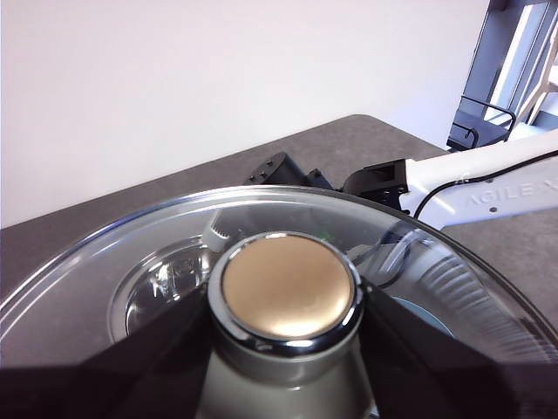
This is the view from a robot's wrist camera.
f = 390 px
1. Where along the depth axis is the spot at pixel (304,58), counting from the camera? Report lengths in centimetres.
100.9 cm
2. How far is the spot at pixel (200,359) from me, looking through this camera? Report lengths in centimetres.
10.5 cm
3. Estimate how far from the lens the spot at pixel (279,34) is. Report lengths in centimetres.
92.8 cm
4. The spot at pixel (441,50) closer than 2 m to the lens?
yes
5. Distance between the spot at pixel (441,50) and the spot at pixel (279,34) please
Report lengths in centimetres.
73.6 cm
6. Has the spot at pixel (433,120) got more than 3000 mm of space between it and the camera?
no
